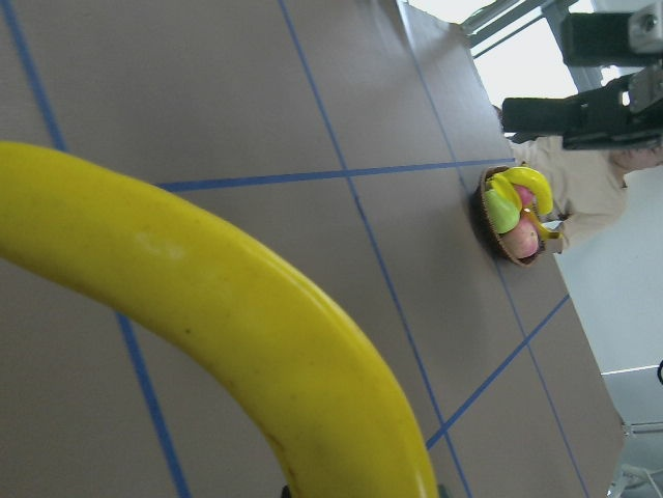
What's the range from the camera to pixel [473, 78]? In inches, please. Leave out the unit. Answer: 50.6
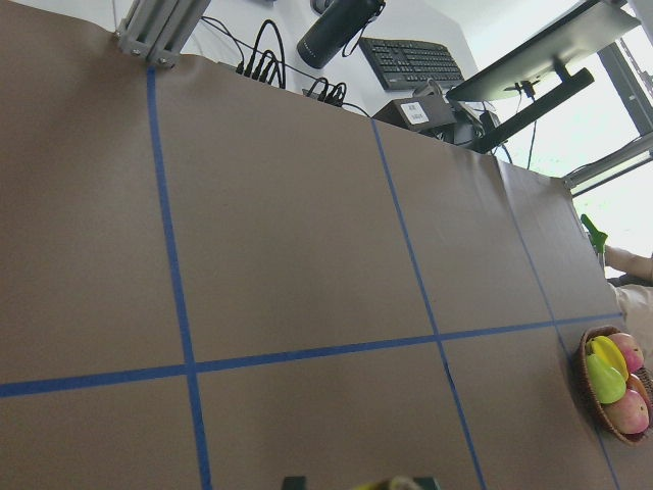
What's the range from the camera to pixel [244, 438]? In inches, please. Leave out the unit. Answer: 17.6
